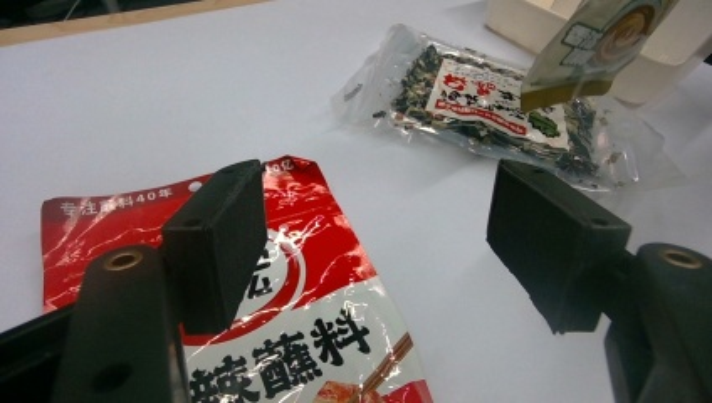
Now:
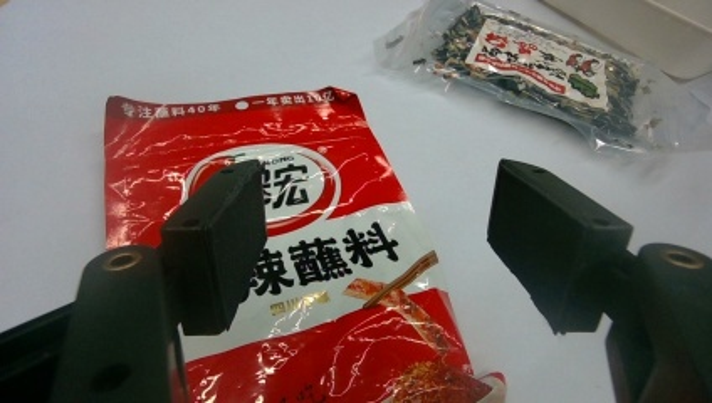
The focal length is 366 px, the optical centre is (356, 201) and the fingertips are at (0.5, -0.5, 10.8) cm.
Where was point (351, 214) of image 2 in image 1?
[318, 300]
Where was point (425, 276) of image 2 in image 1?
[400, 366]
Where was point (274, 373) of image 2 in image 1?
out of view
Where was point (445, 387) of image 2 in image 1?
out of view
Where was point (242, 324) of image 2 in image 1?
out of view
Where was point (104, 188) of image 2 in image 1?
[43, 306]
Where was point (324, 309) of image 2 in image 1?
out of view
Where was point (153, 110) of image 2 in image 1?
[98, 204]
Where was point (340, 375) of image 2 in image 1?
out of view
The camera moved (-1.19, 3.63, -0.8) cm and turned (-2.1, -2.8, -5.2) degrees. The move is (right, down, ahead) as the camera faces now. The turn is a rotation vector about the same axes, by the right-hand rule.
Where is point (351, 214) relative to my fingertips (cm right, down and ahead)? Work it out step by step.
Match in image 1: (318, 300)
Lens distortion: small
Corrected for the turn = (318, 300) rotated by (2.1, 2.8, 5.2) degrees = (328, 282)
Disparity in y = 282 - 214 = 68 px
Pixels from centre = 282 - 201 = 81 px
Depth = (focal length * move down - pixels from centre * move ahead) / disparity = (366 * 3.63 - 81 * (-0.8)) / 68 = (1328.58 - (-64.8)) / 68 = 1393.38 / 68 = 20.5 cm
Right of the camera = (x - centre x) * depth / focal length = (351 - 356) * 20.5 / 366 = -0.3 cm
Down from the camera = (y - centre y) * depth / focal length = (214 - 201) * 20.5 / 366 = 0.7 cm
From the fingertips = (right, down, depth) - fingertips = (-0.3, 0.7, 20.5) - (0.5, -0.5, 10.8) = (-0.8, 1.2, 9.7) cm
Between the fingers? no
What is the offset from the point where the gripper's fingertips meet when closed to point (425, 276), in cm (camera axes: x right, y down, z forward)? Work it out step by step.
Match in image 1: (400, 366)
Lens distortion: small
Corrected for the turn = (400, 366) rotated by (2.1, 2.8, 5.2) degrees = (403, 355)
Disparity in y = 355 - 276 = 79 px
Pixels from centre = 355 - 201 = 154 px
Depth = (focal length * move down - pixels from centre * move ahead) / disparity = (366 * 3.63 - 154 * (-0.8)) / 79 = (1328.58 - (-123.2)) / 79 = 1451.78 / 79 = 18.4 cm
Right of the camera = (x - centre x) * depth / focal length = (425 - 356) * 18.4 / 366 = 3.5 cm
Down from the camera = (y - centre y) * depth / focal length = (276 - 201) * 18.4 / 366 = 3.8 cm
From the fingertips = (right, down, depth) - fingertips = (3.5, 3.8, 18.4) - (0.5, -0.5, 10.8) = (3.0, 4.3, 7.6) cm
Between the fingers? no
